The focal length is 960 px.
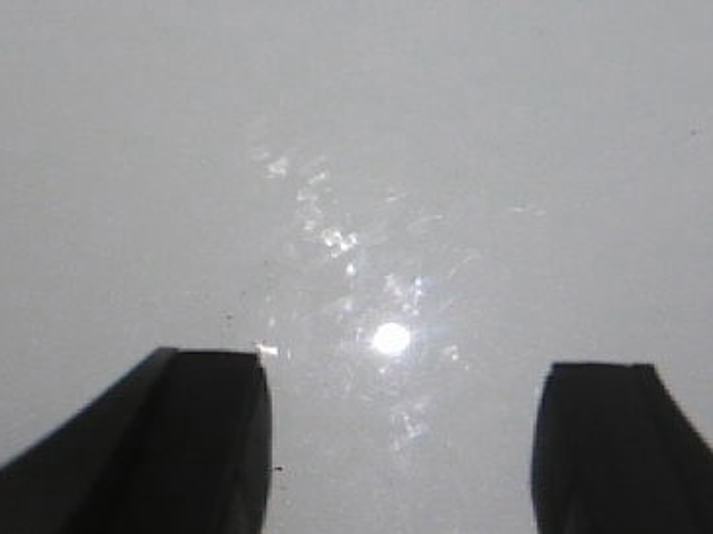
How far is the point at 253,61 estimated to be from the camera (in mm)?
487

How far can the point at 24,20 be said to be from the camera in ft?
1.73

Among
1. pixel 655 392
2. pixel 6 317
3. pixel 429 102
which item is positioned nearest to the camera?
pixel 655 392

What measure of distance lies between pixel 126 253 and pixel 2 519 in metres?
0.35

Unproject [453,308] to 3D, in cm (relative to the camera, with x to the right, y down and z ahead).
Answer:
(3.9, 1.7, 39.0)

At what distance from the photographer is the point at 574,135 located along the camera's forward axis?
1.423 ft

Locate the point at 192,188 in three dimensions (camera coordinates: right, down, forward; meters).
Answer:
(-0.075, -0.036, 0.443)

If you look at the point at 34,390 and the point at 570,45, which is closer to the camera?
the point at 34,390

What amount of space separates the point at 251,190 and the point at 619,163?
0.17 m

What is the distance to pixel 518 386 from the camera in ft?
1.20

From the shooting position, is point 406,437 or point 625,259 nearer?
point 406,437

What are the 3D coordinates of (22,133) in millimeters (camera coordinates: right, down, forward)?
(-163, -66, 478)

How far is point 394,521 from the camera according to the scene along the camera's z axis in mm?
344

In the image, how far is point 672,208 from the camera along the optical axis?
0.40 metres

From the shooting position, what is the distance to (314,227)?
1.386 feet

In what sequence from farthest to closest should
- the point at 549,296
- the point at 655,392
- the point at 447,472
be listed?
the point at 549,296 > the point at 447,472 > the point at 655,392

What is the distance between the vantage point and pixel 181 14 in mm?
515

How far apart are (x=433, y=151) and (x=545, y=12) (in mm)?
108

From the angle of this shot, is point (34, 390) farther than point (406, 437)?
Yes

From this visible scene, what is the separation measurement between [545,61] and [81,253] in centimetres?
23.5

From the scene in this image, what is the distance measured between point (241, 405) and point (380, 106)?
36.5cm

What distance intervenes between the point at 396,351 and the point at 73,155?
0.19m

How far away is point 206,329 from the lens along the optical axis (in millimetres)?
399
